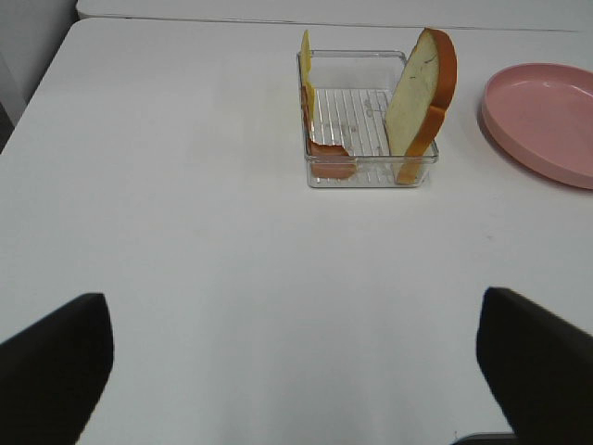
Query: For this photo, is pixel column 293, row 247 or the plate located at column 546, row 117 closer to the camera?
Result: pixel column 293, row 247
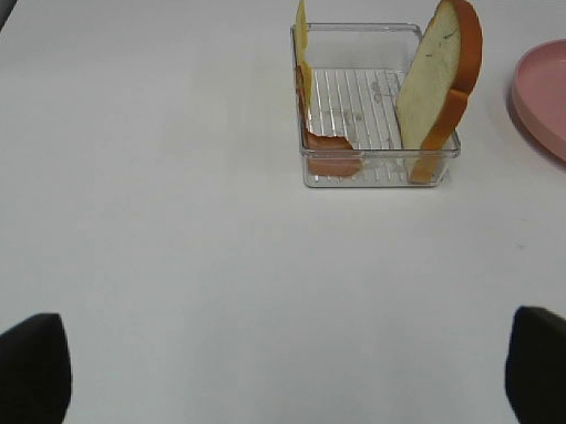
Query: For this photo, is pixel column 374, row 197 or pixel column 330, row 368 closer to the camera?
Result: pixel column 330, row 368
